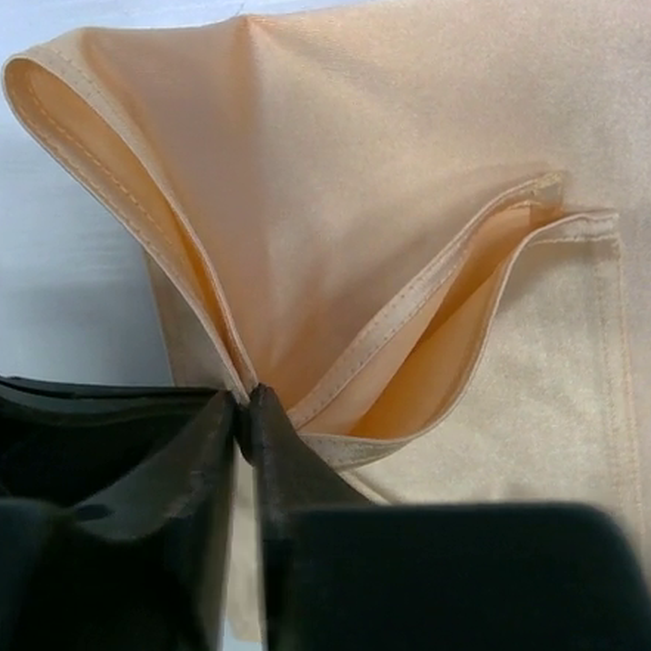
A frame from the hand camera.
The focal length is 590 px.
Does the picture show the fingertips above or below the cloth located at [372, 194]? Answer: below
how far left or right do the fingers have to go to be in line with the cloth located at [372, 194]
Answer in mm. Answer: right: 39 mm
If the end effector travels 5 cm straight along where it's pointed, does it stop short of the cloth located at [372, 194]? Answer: yep
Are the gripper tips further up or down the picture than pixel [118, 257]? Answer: down
